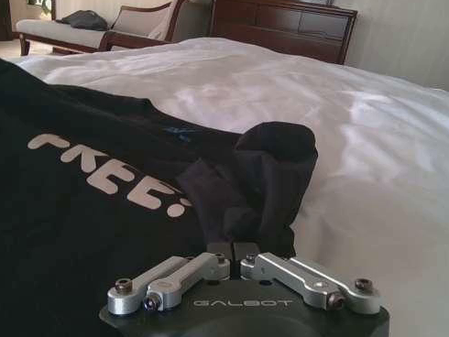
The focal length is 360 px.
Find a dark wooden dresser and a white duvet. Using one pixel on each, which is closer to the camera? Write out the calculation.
Dark wooden dresser: at (300, 28), depth ≈ 280.6 cm
White duvet: at (405, 210), depth ≈ 34.8 cm
Compare the depths: 34.8 < 280.6
Closer: white duvet
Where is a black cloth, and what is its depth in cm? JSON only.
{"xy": [85, 19], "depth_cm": 344.7}
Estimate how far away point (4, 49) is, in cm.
393.4
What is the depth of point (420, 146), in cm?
48.2
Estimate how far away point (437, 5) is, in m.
2.814
